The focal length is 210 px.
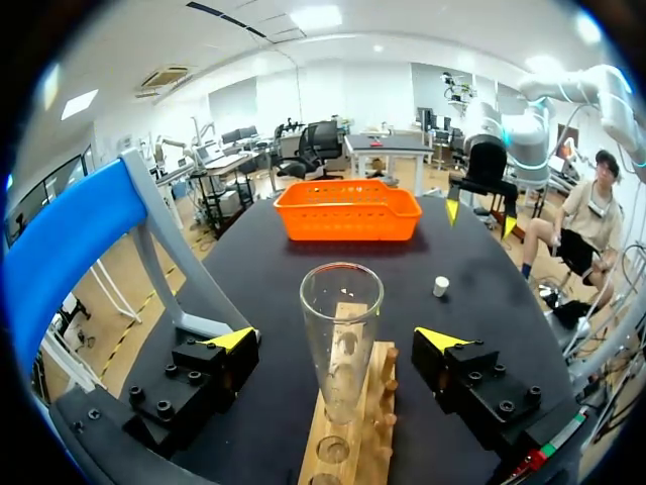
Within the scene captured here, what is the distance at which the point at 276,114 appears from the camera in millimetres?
4372

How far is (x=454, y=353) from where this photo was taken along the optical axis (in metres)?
0.067

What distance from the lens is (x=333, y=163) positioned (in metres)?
3.650

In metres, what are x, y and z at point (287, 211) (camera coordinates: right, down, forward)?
(-0.090, -0.080, 0.408)

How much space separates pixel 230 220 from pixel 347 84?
13.394 feet

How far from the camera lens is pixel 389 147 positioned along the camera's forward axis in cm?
151.6

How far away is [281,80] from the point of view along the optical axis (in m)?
3.814

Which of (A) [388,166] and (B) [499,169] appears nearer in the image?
(B) [499,169]

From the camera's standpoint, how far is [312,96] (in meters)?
4.019

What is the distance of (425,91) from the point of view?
3.638 metres

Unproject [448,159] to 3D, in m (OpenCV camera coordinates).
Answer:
(2.579, -2.095, 3.974)

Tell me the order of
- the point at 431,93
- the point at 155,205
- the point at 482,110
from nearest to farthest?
the point at 155,205 → the point at 482,110 → the point at 431,93

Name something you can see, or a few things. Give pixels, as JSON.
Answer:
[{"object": "clear test tube", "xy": [341, 344]}]

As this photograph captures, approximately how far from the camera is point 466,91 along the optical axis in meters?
1.382

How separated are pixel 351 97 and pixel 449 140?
2.389 m

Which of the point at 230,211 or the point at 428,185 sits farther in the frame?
the point at 428,185

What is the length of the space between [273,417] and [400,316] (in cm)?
21.3

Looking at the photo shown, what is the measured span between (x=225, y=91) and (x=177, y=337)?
633.5 cm
